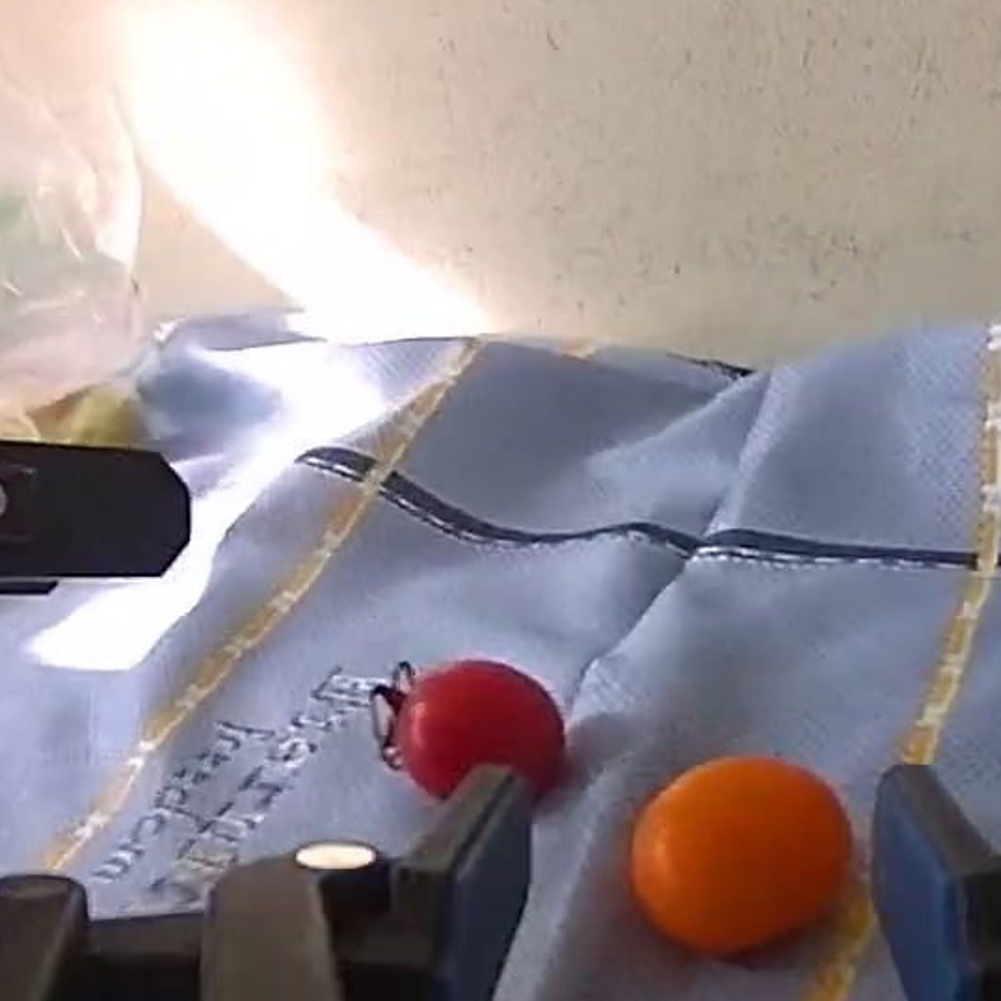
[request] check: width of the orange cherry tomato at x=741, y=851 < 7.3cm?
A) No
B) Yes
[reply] B) Yes
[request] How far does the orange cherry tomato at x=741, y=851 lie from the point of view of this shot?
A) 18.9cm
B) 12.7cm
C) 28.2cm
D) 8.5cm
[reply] A) 18.9cm
